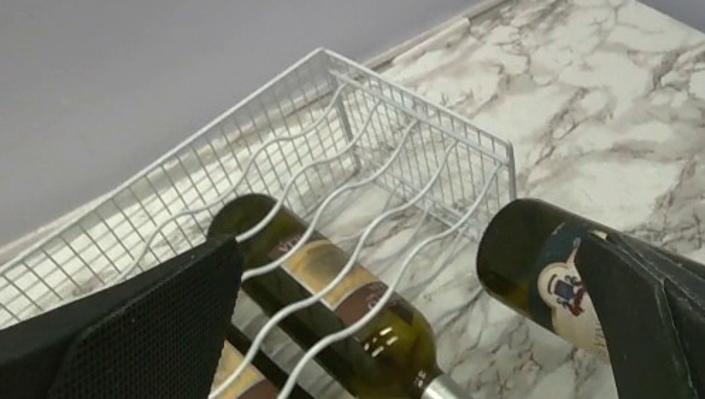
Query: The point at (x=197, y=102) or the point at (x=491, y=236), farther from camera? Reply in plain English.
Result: Of the point at (x=197, y=102) and the point at (x=491, y=236), the camera is farther from the point at (x=197, y=102).
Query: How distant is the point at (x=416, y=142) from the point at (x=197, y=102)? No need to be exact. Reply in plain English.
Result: Measured point to point, the point at (x=197, y=102) and the point at (x=416, y=142) are 24 centimetres apart.
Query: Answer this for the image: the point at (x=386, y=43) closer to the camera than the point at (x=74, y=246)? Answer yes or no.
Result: no
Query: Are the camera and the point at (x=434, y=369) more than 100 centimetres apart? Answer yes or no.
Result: no
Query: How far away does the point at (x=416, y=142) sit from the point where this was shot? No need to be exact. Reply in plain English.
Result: The distance from the camera to the point at (x=416, y=142) is 64 centimetres.
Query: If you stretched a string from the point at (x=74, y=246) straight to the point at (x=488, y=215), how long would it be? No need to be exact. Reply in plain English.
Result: A string stretched from the point at (x=74, y=246) to the point at (x=488, y=215) would measure 40 centimetres.
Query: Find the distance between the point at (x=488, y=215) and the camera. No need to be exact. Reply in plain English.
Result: The scene depth at the point at (x=488, y=215) is 55 centimetres.
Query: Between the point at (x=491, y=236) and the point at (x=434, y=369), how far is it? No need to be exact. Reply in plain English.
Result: The 3D distance between the point at (x=434, y=369) and the point at (x=491, y=236) comes to 10 centimetres.
